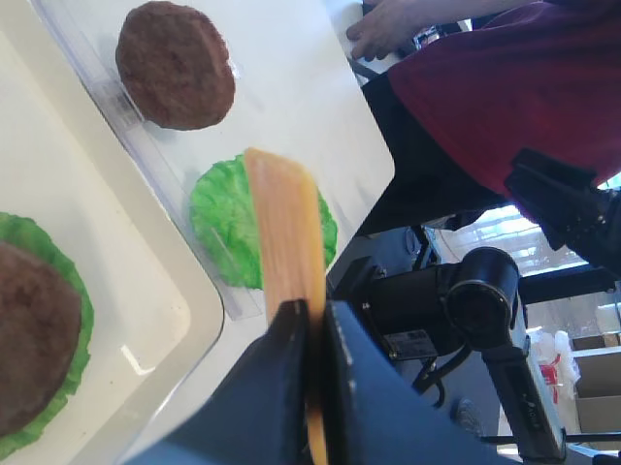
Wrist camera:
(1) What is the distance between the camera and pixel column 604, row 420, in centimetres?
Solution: ~348.3 centimetres
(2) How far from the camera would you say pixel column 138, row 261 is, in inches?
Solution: ~12.7 inches
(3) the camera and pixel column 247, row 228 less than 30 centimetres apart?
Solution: nope
